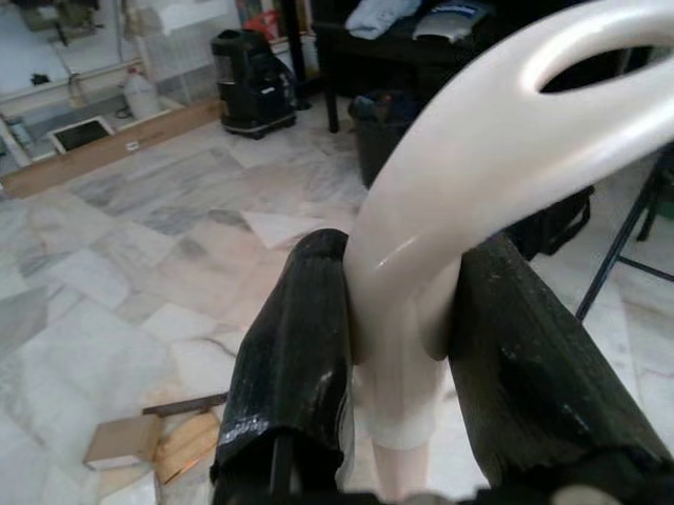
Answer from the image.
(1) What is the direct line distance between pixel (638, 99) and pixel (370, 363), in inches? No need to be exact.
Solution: Around 3 inches.
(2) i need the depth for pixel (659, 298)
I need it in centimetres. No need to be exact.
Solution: That's 102 centimetres.
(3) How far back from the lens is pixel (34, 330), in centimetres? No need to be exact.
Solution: Its depth is about 113 centimetres.
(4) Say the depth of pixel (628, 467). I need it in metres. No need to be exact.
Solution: That's 0.08 metres.
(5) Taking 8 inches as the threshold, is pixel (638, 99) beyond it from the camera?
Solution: no
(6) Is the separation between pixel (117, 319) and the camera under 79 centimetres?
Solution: no
